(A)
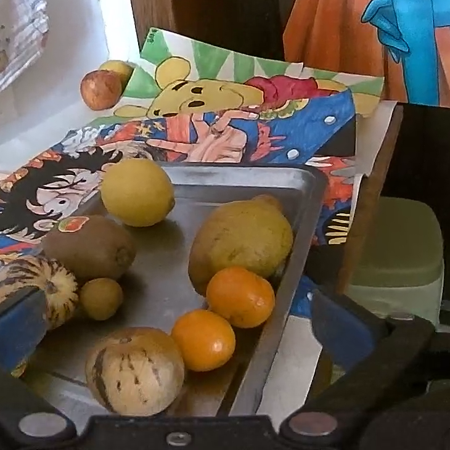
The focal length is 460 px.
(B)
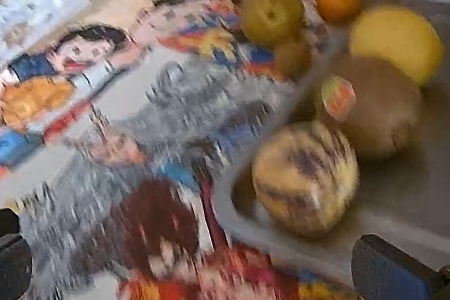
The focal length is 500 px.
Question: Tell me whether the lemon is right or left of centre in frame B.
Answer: right

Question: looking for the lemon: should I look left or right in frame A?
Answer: left

